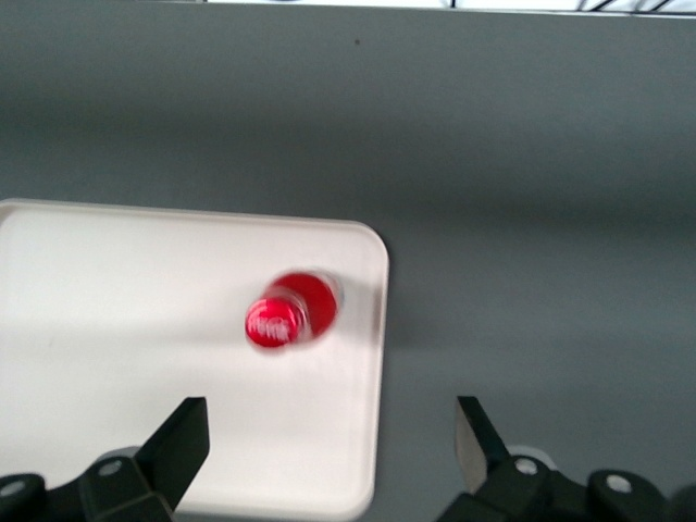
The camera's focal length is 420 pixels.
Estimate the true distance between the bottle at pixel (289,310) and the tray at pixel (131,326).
about 22.0 centimetres
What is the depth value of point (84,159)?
about 39.8 centimetres
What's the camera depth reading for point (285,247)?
about 39.5 centimetres
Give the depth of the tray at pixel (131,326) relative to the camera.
about 39.4 centimetres
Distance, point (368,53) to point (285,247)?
about 20.1 centimetres
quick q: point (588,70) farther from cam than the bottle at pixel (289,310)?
yes
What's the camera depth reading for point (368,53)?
about 39.8 centimetres
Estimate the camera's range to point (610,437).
about 39.1 centimetres
